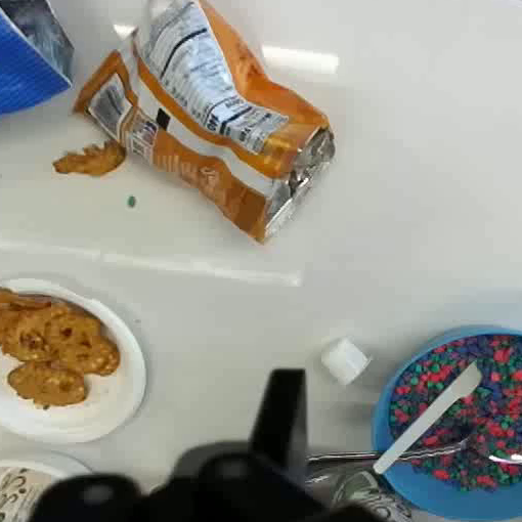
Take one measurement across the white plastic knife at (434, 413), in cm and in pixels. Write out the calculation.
True size ≈ 11.0 cm
Opposite edges: (376, 472), (479, 369)
Apparent size = √((479 − 376)² + (472 − 369)²) = 146 px
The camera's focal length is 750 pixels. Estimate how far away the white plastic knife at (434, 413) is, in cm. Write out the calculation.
Depth = focal length × true size ÷ apparent size = 750 × 11.0 ÷ 146 = 56.5 cm
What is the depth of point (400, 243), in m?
0.562
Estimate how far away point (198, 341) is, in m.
0.601
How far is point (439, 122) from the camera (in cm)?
52.0
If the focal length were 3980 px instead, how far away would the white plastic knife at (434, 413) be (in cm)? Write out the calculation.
Depth = focal length × true size ÷ apparent size = 3980 × 11.0 ÷ 146 = 299.9 cm
